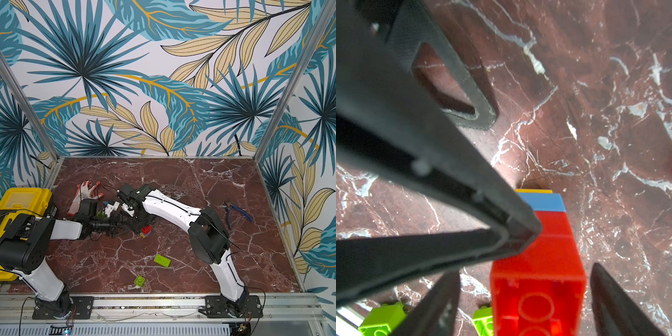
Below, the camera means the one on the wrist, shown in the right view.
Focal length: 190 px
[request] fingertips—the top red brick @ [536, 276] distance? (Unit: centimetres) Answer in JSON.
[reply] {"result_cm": 3.5}
